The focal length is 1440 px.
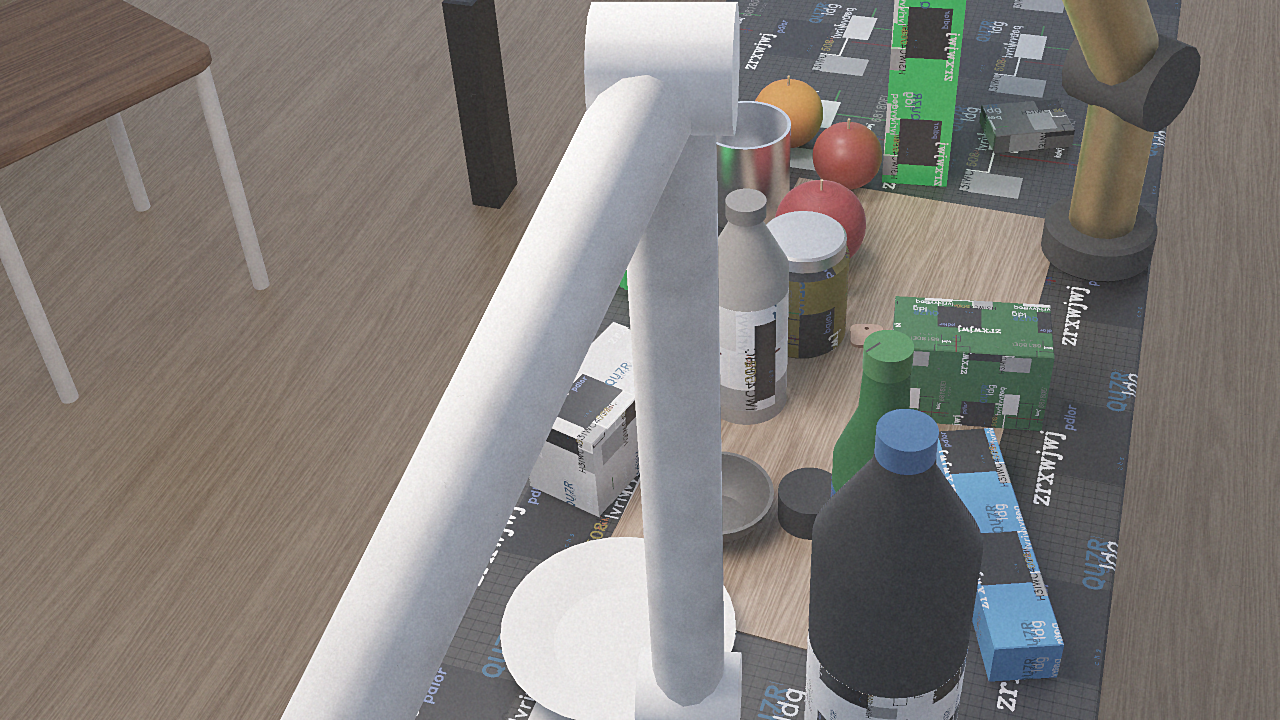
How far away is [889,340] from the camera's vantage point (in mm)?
871

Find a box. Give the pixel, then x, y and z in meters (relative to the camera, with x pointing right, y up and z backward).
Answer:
(978, 360), at (0.257, 0.000, -1.095)

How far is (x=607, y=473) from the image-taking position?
1073 millimetres

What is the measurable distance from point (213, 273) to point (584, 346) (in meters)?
2.181

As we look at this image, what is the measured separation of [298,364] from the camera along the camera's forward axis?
236.9 centimetres

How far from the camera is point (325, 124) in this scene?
2.936 metres

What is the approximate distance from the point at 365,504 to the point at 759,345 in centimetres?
115.4

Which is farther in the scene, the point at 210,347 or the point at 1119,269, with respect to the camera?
the point at 210,347

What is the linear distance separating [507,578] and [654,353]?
451mm

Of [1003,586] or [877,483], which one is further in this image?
[1003,586]

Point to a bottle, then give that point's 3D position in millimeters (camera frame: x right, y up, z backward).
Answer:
(752, 313), at (84, 35, -1080)

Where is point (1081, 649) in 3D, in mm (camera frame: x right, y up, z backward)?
(299, -196, -976)

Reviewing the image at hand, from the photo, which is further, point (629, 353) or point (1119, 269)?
point (1119, 269)

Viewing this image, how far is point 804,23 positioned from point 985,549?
837 mm

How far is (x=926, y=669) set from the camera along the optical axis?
756mm

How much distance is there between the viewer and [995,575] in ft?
3.214

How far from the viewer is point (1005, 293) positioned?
126.4 cm

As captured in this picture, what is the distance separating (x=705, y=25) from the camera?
54.7cm

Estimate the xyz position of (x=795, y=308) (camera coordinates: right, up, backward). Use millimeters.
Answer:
(126, 42, -1171)
